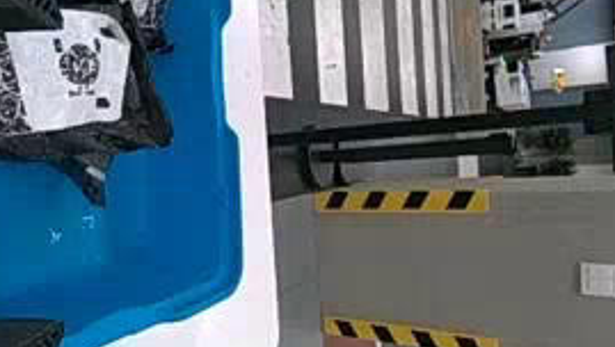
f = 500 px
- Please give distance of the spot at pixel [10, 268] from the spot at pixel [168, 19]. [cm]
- ~20.3cm
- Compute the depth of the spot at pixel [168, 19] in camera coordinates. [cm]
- ~35.6cm
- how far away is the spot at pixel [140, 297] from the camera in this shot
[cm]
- ~29.3cm
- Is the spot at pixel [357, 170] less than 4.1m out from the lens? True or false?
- true
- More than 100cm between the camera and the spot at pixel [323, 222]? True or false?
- true
